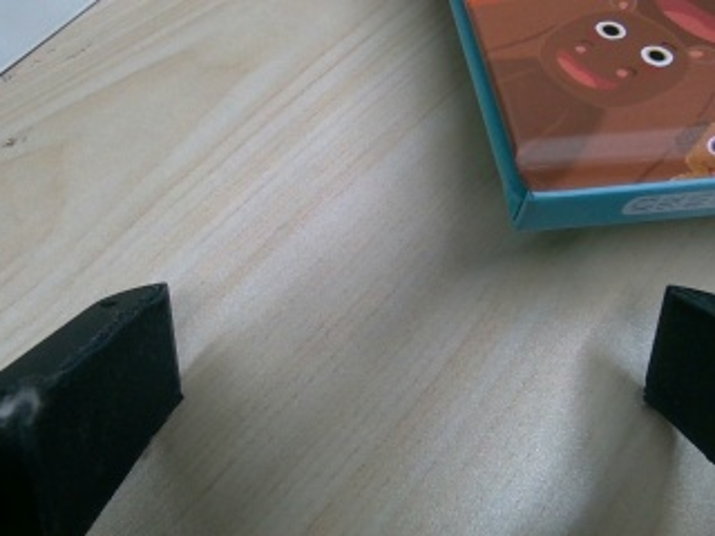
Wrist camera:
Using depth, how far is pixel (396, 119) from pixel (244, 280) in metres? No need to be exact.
0.06 m

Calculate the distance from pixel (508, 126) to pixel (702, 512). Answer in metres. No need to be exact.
0.08 m

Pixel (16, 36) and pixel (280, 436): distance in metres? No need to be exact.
0.14 m

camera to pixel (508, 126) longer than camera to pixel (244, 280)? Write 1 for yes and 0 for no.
0

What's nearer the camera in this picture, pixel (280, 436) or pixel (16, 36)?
pixel (280, 436)

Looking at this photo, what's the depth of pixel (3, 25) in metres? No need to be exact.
0.15 m

